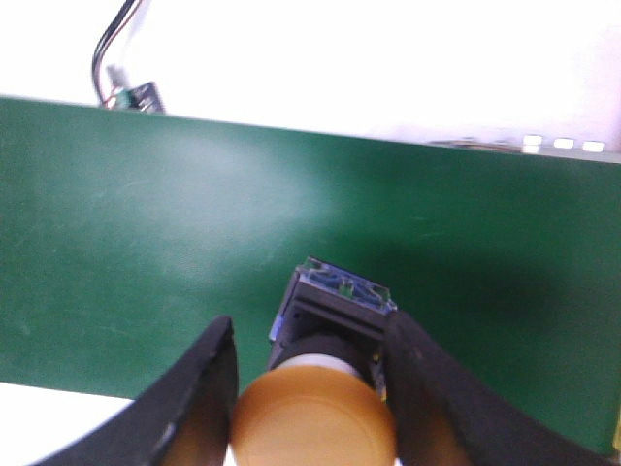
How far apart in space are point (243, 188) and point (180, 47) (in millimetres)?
115

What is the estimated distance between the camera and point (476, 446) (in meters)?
0.06

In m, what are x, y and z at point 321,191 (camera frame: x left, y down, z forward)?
(-0.007, -0.015, 0.231)

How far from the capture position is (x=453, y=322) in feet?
0.78

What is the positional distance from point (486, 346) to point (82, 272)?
0.674 feet

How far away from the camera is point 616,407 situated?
0.24 m

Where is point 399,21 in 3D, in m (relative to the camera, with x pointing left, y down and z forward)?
(-0.054, -0.118, 0.285)

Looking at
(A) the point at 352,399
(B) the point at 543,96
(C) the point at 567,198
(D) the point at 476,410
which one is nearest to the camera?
(D) the point at 476,410

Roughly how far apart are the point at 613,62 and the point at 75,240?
0.32m

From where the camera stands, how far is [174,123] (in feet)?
0.75

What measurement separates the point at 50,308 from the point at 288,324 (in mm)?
166

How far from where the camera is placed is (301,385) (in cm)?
9.9

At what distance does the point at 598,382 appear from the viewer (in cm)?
23.8

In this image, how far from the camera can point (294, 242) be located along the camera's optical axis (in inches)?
9.27

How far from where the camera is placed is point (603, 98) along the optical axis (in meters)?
0.28

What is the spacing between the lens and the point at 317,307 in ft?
0.47

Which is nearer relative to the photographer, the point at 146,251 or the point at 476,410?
the point at 476,410

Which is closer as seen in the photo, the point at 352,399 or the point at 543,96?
the point at 352,399

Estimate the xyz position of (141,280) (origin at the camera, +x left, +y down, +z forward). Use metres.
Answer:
(0.084, 0.029, 0.242)

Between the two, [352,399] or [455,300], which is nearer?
[352,399]

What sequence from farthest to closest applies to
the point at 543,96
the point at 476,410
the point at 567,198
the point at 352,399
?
1. the point at 543,96
2. the point at 567,198
3. the point at 352,399
4. the point at 476,410

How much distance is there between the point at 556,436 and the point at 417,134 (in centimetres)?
24.3

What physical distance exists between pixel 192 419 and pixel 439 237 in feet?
0.58
